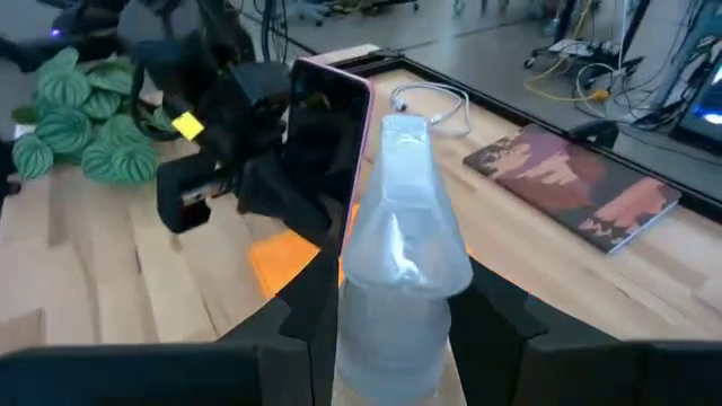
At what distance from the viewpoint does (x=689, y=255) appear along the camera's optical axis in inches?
15.76

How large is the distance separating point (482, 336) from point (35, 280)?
1.616 ft

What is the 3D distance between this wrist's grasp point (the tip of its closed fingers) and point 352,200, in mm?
187

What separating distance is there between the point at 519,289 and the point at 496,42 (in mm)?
4014

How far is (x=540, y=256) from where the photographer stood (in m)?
0.404

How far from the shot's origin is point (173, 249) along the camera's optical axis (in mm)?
419

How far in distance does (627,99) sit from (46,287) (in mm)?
3370

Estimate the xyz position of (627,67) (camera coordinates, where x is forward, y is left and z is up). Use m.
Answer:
(2.782, -2.069, 1.058)

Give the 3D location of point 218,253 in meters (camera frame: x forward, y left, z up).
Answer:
(0.415, 0.160, -0.055)

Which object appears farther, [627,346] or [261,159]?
[261,159]

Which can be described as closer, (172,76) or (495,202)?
(172,76)

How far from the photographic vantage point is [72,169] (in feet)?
1.799

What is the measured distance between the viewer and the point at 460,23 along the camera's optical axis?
3981 mm

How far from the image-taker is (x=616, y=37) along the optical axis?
2897 mm

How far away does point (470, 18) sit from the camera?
13.510 feet

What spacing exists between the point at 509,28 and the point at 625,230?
13.480ft

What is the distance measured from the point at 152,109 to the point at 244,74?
1.042 ft

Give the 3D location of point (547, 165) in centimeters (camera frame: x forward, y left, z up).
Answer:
(52.0, -26.9, 5.6)

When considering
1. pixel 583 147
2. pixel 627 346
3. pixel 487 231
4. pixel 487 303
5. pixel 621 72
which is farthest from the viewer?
pixel 621 72

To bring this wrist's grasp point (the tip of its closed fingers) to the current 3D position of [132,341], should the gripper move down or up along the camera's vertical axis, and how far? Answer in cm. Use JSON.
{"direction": "down", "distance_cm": 10.7}

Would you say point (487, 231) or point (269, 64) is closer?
point (269, 64)

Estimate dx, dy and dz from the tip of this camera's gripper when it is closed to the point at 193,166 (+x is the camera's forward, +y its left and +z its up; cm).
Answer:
(16.6, 13.6, 4.7)

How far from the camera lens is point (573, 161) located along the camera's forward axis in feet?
1.711

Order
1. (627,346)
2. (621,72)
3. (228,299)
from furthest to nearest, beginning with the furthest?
(621,72)
(228,299)
(627,346)

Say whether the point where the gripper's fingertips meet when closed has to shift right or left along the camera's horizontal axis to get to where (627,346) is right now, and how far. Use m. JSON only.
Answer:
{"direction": "right", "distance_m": 0.020}

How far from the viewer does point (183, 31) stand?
11.18 inches

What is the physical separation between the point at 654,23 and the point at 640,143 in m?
1.634
